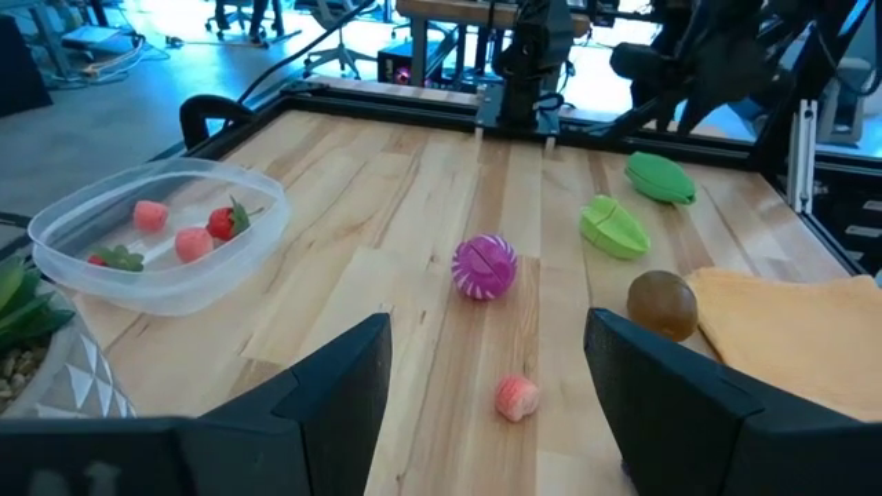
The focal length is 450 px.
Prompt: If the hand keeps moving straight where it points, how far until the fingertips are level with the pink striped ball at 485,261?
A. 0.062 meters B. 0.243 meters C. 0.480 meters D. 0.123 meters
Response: B

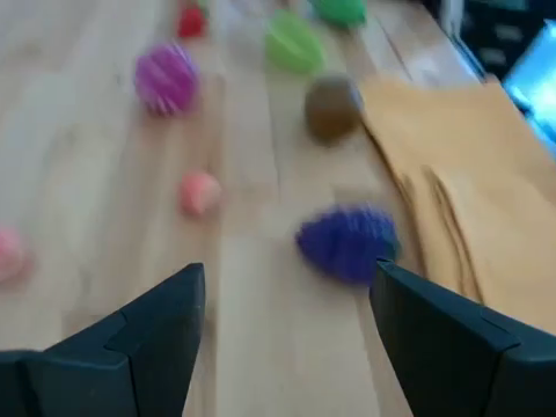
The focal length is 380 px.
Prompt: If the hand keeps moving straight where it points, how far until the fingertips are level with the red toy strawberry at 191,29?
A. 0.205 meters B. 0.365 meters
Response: B

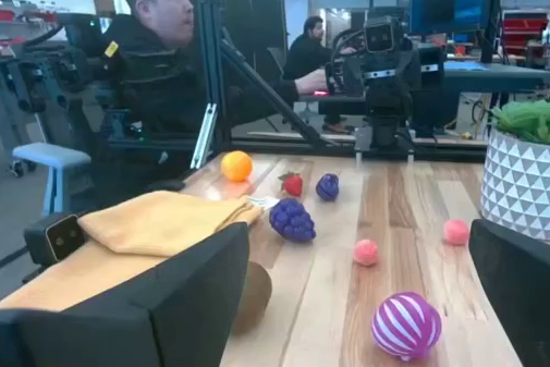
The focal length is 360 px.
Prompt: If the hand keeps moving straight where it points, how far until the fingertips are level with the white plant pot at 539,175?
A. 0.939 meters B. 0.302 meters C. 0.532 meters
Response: B

